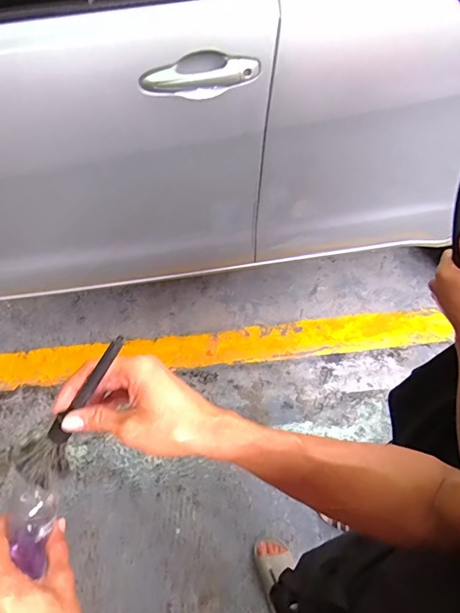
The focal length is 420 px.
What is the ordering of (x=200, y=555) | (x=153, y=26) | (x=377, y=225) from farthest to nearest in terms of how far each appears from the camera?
(x=377, y=225)
(x=200, y=555)
(x=153, y=26)

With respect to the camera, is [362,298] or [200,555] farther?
[362,298]

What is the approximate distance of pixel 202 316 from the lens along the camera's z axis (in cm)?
187.1

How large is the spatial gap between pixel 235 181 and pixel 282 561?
1170 mm

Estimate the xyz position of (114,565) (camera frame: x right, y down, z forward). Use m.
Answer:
(-0.379, 0.848, 1.365)

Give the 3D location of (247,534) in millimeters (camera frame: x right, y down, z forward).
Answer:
(61, 796, 1462)

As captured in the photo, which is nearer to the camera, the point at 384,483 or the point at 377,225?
the point at 384,483

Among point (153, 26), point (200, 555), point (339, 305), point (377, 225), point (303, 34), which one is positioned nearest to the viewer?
point (153, 26)

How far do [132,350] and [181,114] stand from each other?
3.149ft

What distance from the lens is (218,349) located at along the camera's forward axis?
176.4cm

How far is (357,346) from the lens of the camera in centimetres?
181.3

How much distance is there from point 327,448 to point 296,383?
4.378 feet

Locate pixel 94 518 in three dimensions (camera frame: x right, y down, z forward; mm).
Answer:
(-463, 722, 1419)

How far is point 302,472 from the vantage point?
1.242 feet

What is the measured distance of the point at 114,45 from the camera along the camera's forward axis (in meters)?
0.95

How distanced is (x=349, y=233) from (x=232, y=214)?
624 millimetres

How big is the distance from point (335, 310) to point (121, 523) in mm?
1228

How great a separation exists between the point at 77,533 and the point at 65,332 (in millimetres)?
795

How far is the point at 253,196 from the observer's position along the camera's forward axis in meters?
1.30

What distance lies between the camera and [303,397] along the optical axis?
5.451ft

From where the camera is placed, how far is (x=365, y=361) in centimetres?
176.6

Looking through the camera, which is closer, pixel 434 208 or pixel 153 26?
pixel 153 26

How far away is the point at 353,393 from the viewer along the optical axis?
66.60 inches
